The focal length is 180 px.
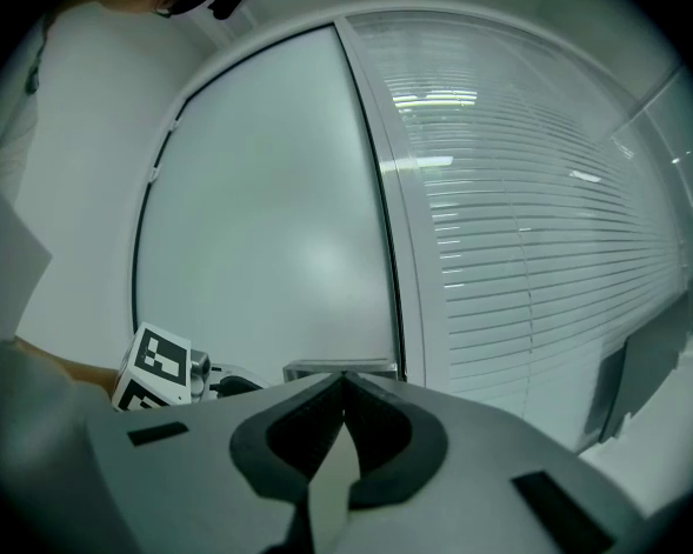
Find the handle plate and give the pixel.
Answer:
[338, 366]

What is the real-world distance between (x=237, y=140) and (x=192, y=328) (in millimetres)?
463

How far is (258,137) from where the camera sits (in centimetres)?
31.9

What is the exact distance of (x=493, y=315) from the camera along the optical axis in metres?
0.191

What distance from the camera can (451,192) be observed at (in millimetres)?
214

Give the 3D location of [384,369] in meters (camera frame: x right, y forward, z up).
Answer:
(0.049, 0.211, -0.120)

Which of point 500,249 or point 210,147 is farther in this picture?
point 210,147

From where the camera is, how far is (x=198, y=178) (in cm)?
36.1

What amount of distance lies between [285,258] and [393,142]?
243 millimetres

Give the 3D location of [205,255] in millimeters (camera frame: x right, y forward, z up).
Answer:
(-303, 322, 48)

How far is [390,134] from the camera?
0.748ft

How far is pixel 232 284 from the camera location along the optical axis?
0.972ft

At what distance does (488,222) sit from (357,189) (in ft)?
0.640

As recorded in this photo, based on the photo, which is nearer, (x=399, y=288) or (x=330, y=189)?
(x=399, y=288)

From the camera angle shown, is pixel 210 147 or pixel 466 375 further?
pixel 210 147

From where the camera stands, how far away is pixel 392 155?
8.79 inches

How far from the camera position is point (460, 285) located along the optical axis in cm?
20.3

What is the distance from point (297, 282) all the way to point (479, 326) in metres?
0.264
